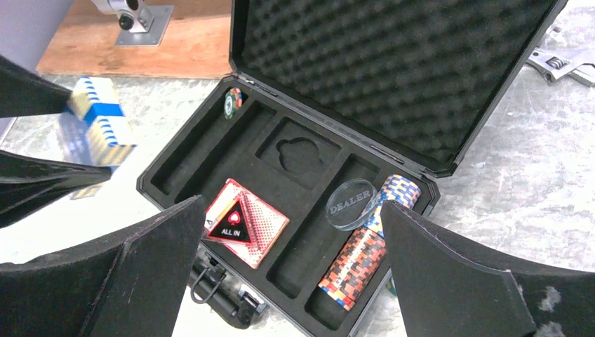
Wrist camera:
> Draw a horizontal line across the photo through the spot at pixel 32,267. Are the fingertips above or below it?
above
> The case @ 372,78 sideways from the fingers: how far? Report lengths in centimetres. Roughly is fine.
right 9 centimetres
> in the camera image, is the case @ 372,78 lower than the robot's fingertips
no
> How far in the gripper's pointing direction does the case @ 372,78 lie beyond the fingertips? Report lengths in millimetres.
221 millimetres
